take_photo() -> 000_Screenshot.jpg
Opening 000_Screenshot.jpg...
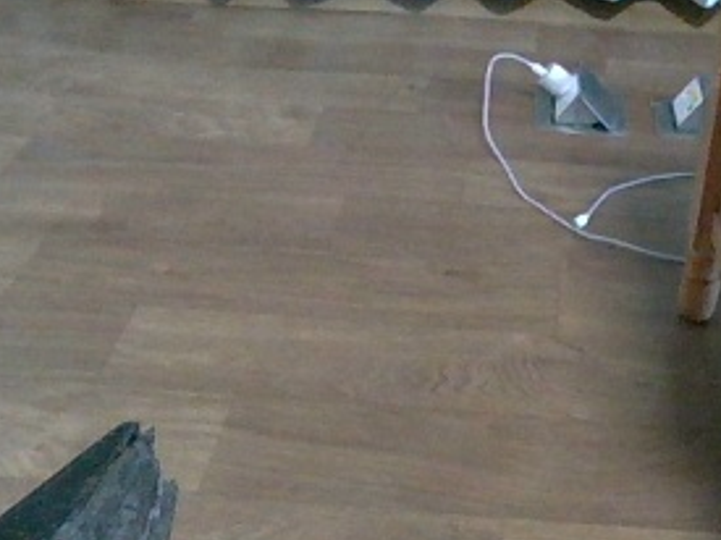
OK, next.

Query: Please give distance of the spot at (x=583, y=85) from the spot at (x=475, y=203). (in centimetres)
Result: Looks like 31.4 cm.
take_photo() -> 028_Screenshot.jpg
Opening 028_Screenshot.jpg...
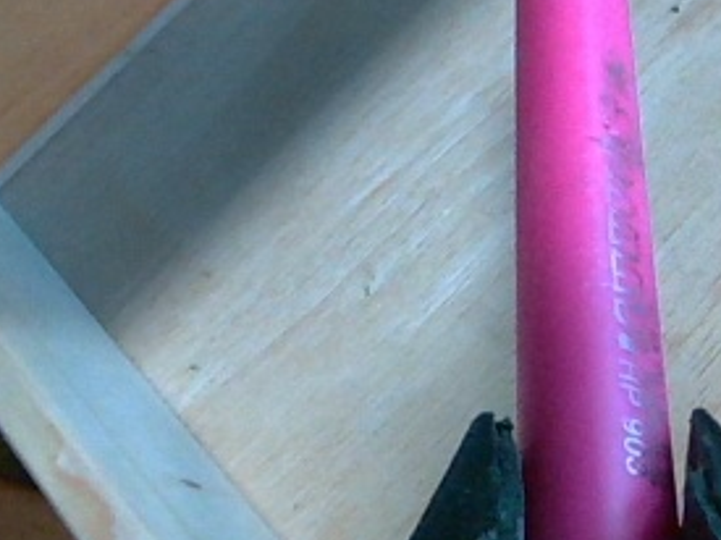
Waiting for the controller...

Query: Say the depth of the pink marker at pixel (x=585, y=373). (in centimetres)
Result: It's about 10.1 cm away.
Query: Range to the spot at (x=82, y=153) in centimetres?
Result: Approximately 31.7 cm.
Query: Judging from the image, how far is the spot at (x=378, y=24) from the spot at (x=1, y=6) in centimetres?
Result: 15.6 cm or so.
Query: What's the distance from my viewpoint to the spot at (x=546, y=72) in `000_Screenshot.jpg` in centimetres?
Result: Roughly 139.3 cm.
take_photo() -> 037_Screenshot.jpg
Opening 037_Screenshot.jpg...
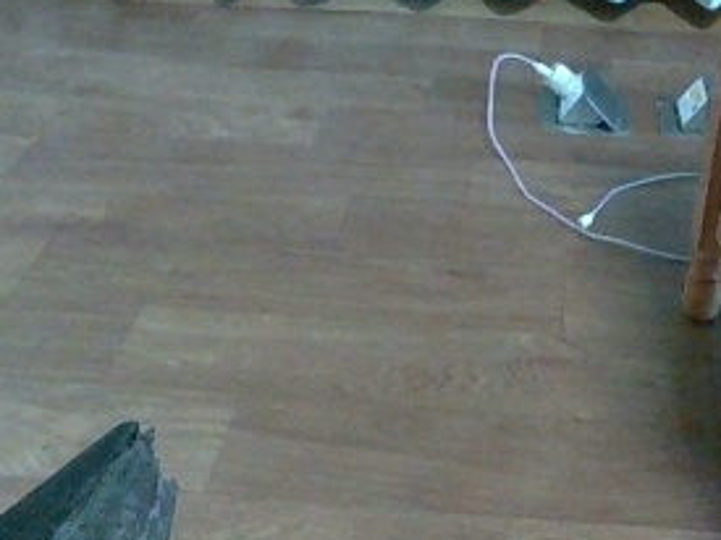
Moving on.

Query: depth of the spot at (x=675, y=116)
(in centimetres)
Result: Approximately 136.2 cm.
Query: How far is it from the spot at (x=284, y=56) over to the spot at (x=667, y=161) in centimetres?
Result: Somewhere around 60.1 cm.
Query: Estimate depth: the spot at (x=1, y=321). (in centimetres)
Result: Looks like 105.0 cm.
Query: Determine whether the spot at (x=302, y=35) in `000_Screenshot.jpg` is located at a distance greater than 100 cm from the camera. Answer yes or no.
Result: yes
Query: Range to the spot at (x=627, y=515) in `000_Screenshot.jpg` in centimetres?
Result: 79.7 cm, roughly.
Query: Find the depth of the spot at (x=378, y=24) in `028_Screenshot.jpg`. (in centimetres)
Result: Estimated at 30.2 cm.
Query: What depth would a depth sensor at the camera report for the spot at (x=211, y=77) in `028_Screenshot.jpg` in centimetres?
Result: Its depth is about 31.4 cm.
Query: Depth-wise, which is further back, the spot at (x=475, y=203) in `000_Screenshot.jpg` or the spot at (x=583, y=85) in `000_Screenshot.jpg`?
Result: The spot at (x=583, y=85) in `000_Screenshot.jpg` is deeper.
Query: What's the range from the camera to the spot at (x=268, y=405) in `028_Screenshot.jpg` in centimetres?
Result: It's about 26.8 cm away.
